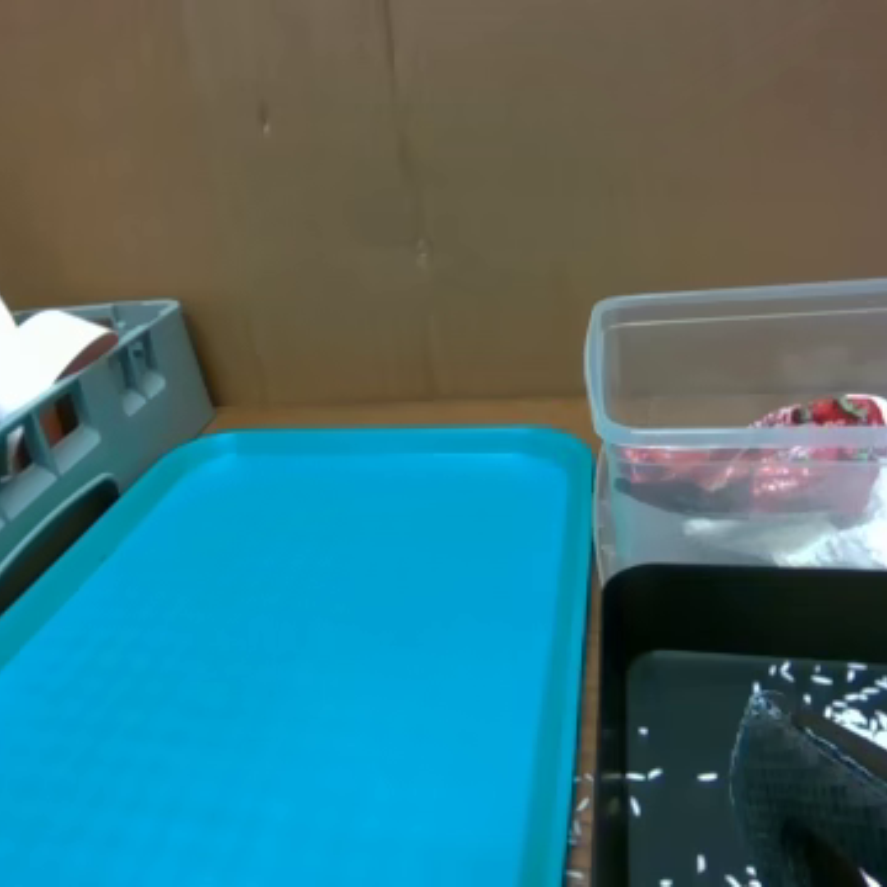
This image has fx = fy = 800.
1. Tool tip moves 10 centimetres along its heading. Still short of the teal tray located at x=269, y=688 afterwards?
Yep.
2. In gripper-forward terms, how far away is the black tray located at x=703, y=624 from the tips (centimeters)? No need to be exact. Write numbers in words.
Twenty-one centimetres.
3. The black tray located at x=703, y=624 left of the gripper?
Nope.
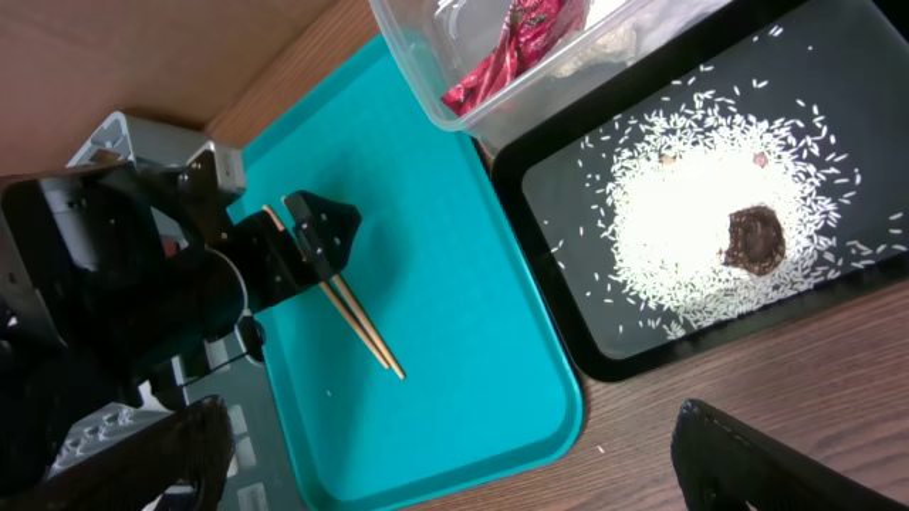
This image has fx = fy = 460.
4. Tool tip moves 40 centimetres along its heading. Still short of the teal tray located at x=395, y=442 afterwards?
Nope.
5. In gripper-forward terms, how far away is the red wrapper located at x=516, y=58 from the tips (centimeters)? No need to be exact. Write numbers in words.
Twenty-eight centimetres.
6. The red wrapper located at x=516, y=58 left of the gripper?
Nope.
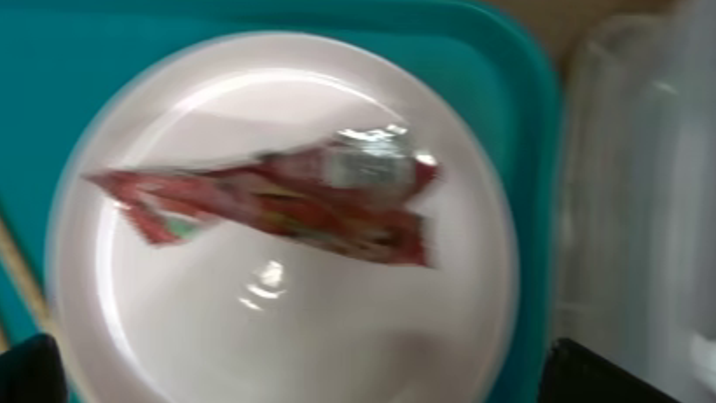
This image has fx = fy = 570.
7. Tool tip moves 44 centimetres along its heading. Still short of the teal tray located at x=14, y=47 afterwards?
Nope.
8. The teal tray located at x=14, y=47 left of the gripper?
Yep.
